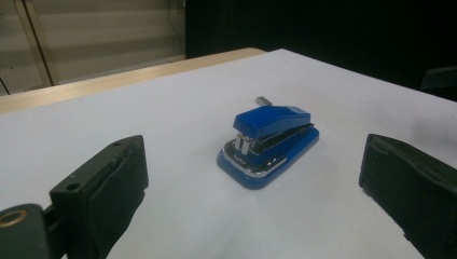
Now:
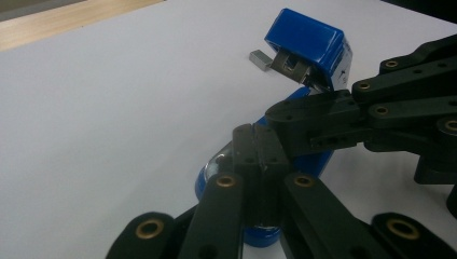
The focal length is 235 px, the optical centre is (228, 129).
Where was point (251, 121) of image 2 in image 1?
hidden
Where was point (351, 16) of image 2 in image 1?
[334, 83]
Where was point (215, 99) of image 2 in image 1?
[231, 122]
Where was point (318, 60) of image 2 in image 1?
moved
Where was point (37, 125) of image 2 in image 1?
[127, 125]
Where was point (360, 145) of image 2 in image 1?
[325, 152]
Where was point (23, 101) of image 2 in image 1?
[119, 114]
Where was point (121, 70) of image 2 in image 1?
[174, 103]
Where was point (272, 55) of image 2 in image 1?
[272, 102]
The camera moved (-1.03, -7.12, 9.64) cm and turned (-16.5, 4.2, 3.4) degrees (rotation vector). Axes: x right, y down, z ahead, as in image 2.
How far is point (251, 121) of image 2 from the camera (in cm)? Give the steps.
Same point in image 1: hidden, so can't triangulate
Estimated depth ≈ 18.5 cm
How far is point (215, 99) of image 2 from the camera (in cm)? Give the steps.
Same point in image 1: (231, 122)
Lens distortion: small
Corrected for the turn = (231, 122) rotated by (16.5, -4.2, -3.4) degrees = (211, 52)
Disparity in y = 52 − 99 = -47 px
Pixels from centre = 52 − 129 = -77 px
Depth = (focal length × move down − pixels from centre × move ahead) / disparity = (235 × (-7.12) − (-77) × 9.64) / (-47) = (-1673.2 − (-742.28)) / (-47) = -930.92 / (-47) = 19.8 cm
